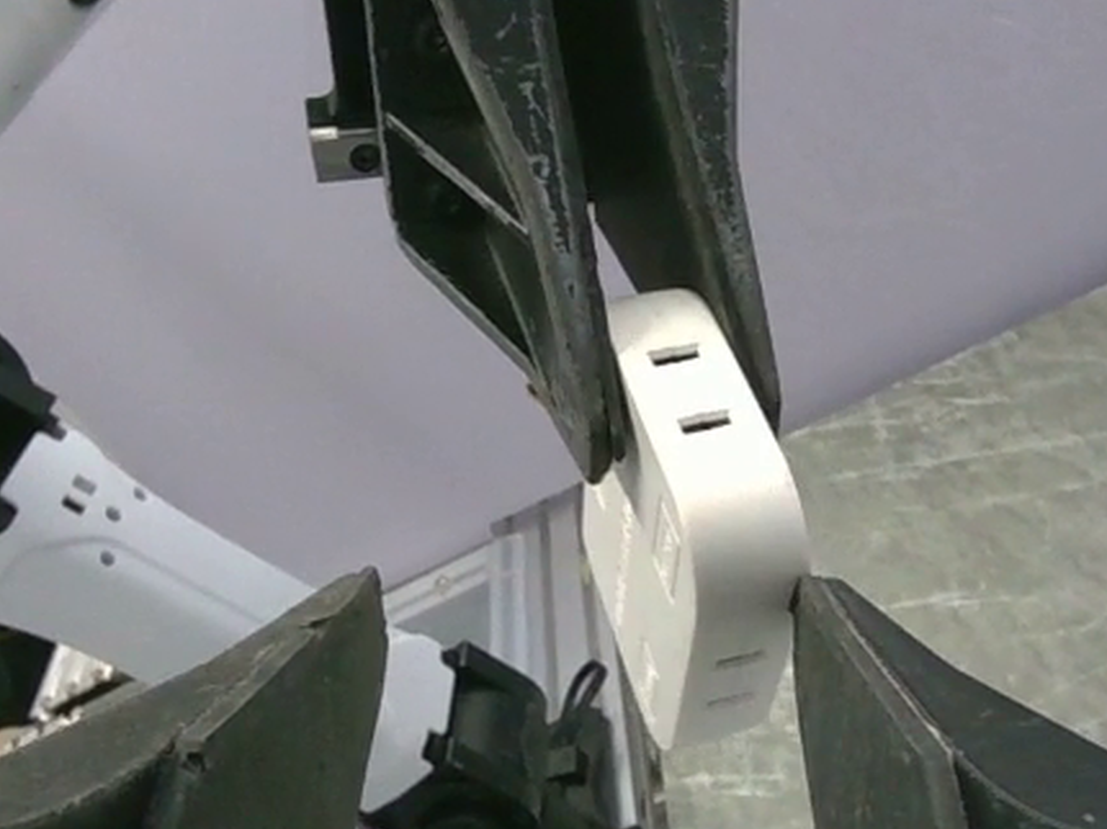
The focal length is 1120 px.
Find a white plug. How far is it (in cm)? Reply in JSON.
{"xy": [693, 516], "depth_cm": 14.3}
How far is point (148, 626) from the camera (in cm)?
40.9
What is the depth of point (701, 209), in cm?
16.4
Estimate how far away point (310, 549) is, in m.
0.809
